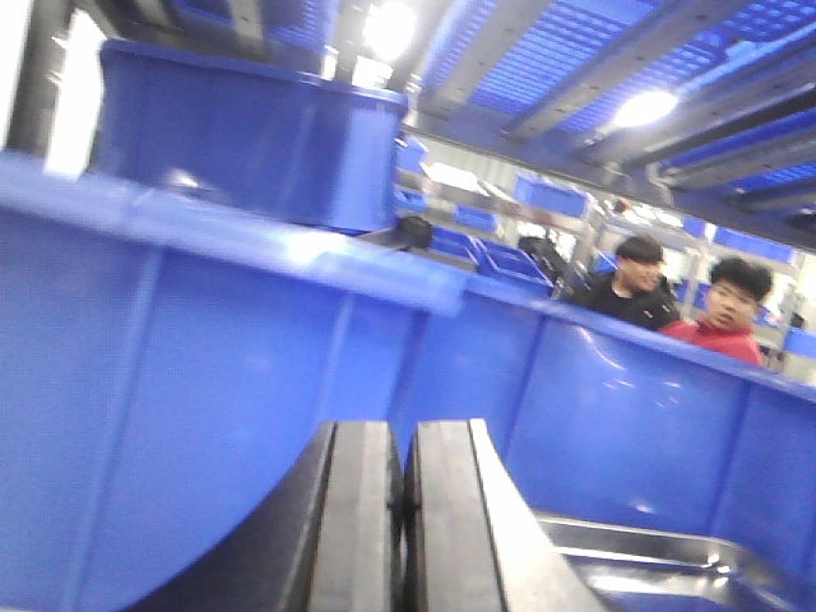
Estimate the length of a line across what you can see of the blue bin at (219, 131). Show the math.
True span ≈ 36.4 cm
Edges: (103, 107), (393, 167)
Span in the image = √((393 - 103)² + (167 - 107)²) = 296 px
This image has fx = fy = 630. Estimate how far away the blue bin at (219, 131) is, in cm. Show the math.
Depth = focal length · true span / span in the image = 630 · 36.4 / 296 = 77.5 cm
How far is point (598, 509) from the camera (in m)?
0.55
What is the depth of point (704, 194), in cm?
109.5
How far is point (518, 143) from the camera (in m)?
1.06
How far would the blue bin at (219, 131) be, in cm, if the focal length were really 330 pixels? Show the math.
Depth = focal length · true span / span in the image = 330 · 36.4 / 296 = 40.6 cm
